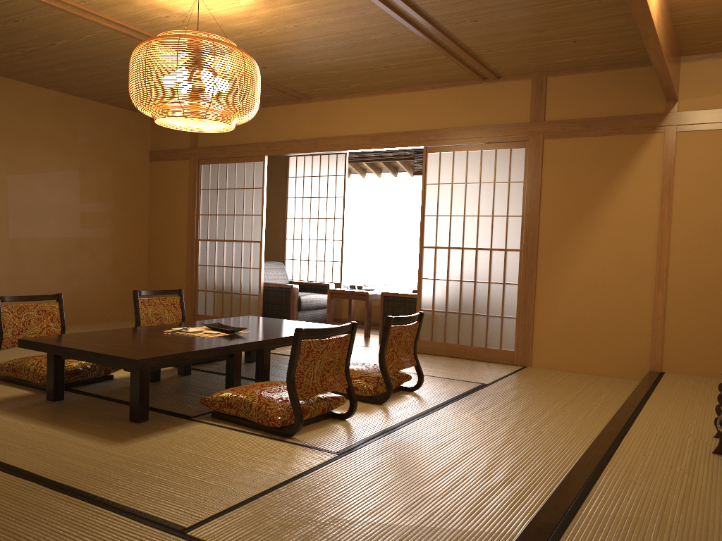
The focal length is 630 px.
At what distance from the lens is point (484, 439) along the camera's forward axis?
316 centimetres

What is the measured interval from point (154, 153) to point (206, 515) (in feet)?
20.7

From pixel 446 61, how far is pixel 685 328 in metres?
2.80

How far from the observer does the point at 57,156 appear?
6656mm

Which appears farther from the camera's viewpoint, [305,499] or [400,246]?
[400,246]

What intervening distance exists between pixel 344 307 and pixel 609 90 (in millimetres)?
4386

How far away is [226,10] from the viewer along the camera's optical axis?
13.7 feet

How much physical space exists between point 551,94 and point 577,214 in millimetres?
1037

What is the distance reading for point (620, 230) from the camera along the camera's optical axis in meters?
4.97

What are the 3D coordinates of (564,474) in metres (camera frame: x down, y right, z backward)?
(0.83, 0.88, -2.70)

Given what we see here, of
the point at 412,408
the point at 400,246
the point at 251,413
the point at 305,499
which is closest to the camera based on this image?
the point at 305,499

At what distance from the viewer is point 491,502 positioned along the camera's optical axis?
7.72ft

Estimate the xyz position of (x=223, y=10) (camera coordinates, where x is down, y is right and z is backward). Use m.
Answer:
(-1.82, -0.92, -4.17)

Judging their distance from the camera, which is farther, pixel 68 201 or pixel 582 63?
pixel 68 201

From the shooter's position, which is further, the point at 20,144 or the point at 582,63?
the point at 20,144

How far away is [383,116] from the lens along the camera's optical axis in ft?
19.8

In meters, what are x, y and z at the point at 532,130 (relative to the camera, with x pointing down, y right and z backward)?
(-1.29, 1.45, -5.30)

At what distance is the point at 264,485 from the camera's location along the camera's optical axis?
2.43 m

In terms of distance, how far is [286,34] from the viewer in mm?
4597

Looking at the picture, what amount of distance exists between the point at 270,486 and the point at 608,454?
4.76 ft

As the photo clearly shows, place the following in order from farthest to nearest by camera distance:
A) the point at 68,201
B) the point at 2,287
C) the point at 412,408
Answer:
the point at 68,201 > the point at 2,287 > the point at 412,408

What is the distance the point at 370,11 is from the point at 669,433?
308 cm

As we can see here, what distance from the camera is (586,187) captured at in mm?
5100
